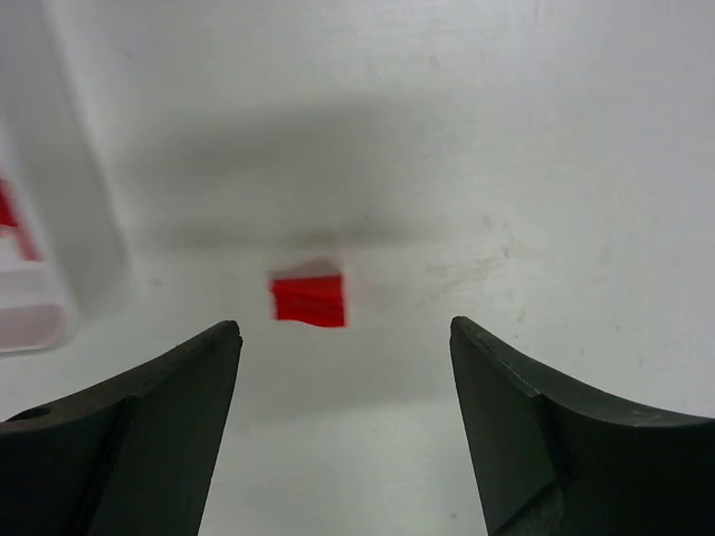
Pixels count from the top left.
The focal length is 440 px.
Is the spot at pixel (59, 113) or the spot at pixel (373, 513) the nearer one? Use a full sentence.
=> In the depth comparison of the spot at pixel (59, 113) and the spot at pixel (373, 513), the closer one is the spot at pixel (59, 113).
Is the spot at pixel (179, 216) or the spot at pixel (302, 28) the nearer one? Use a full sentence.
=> In the depth comparison of the spot at pixel (179, 216) and the spot at pixel (302, 28), the closer one is the spot at pixel (302, 28).
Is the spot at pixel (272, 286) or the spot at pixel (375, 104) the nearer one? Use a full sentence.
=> In the depth comparison of the spot at pixel (272, 286) and the spot at pixel (375, 104), the closer one is the spot at pixel (375, 104).
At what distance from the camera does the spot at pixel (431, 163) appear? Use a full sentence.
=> The distance from the camera to the spot at pixel (431, 163) is 174 millimeters.
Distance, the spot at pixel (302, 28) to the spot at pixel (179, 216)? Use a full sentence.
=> The Euclidean distance from the spot at pixel (302, 28) to the spot at pixel (179, 216) measures 87 millimeters.
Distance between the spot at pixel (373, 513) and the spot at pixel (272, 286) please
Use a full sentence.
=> distance from the spot at pixel (373, 513) to the spot at pixel (272, 286) is roughly 154 millimeters
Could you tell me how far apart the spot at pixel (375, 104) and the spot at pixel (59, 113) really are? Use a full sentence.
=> As the crow flies, the spot at pixel (375, 104) to the spot at pixel (59, 113) is 112 millimeters.
